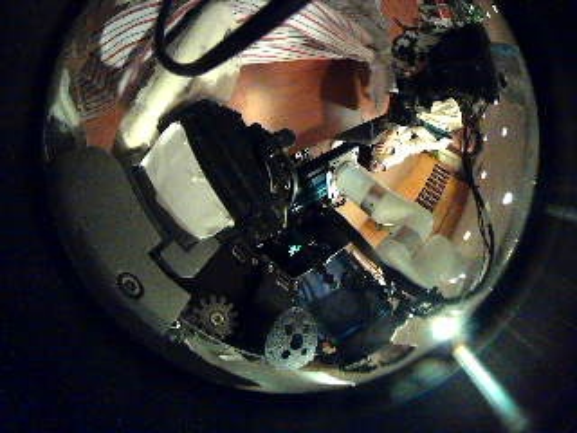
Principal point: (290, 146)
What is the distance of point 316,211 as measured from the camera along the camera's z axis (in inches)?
18.61

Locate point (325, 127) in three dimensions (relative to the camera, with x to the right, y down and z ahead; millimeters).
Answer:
(66, -36, 253)

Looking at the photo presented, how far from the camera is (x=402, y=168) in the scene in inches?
131.52

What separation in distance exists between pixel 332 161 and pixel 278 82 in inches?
11.21

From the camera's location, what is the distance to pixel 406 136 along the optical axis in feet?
2.485

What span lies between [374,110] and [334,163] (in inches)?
7.22

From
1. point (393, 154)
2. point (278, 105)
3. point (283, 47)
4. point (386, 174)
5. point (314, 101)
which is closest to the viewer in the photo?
point (283, 47)

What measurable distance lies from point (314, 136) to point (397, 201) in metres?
0.272

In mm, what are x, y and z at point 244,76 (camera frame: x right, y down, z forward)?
(-58, -88, 156)

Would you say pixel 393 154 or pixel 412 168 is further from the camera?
pixel 412 168

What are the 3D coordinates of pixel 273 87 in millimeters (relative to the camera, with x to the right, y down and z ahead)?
(-24, -81, 179)

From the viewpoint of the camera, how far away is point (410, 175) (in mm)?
3720

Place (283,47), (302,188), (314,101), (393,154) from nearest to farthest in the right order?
(283,47), (314,101), (302,188), (393,154)

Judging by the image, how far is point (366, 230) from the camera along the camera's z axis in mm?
3585

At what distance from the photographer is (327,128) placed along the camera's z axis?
0.257 m

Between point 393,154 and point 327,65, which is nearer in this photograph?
point 327,65

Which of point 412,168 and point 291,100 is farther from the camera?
point 412,168

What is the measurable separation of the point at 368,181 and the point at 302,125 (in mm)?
269

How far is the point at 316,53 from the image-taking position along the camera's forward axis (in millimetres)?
179

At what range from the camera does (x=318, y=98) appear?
21.9 centimetres

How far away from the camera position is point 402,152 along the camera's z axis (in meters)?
0.823

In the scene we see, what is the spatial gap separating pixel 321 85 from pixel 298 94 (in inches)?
1.85

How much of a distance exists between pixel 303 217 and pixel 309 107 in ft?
1.294
